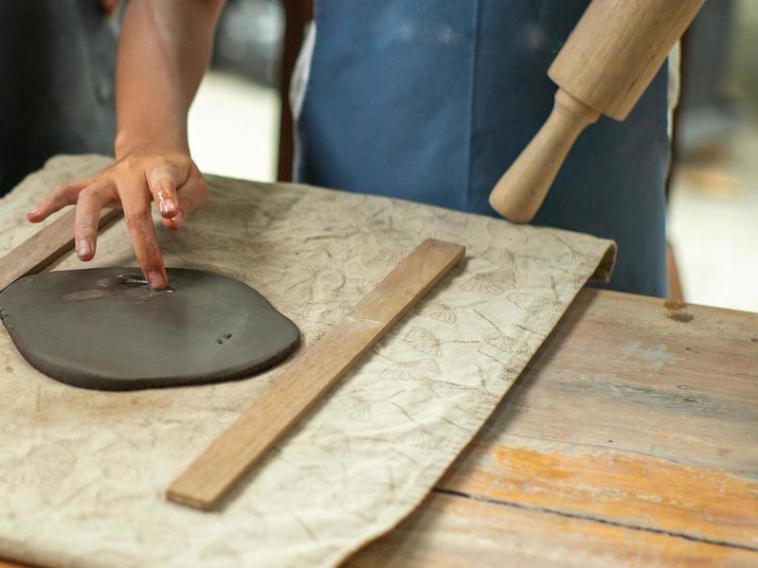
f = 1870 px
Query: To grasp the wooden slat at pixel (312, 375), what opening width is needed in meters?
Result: ~0.03 m
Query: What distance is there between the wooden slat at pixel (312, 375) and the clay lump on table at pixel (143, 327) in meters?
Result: ~0.13 m
